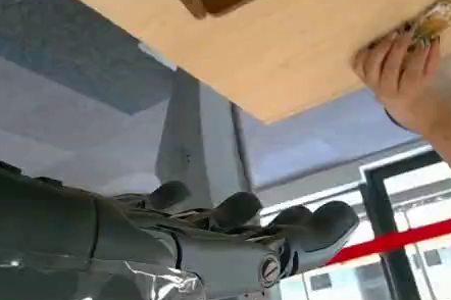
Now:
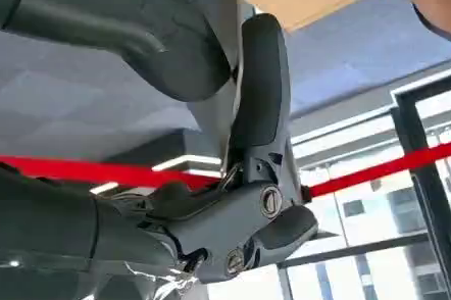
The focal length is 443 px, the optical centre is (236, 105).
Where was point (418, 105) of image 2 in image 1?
[386, 182]
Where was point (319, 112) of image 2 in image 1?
[290, 183]
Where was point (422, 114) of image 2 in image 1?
[390, 190]
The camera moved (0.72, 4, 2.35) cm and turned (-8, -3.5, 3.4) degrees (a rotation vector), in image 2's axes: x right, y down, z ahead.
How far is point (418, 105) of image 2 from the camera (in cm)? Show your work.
In image 1: (386, 182)
Lens distortion: small
Without the rotation = (386, 182) rotated by (8, 3.5, -3.4) degrees = (417, 111)
Parallax in y = 111 - 105 = 6 px, too small to triangulate
Depth ~ 339.8 cm
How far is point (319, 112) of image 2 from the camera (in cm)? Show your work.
In image 1: (290, 183)
Lens distortion: small
Without the rotation = (290, 183) rotated by (8, 3.5, -3.4) degrees = (319, 117)
Parallax in y = 117 - 112 = 5 px, too small to triangulate
Depth ~ 353.5 cm
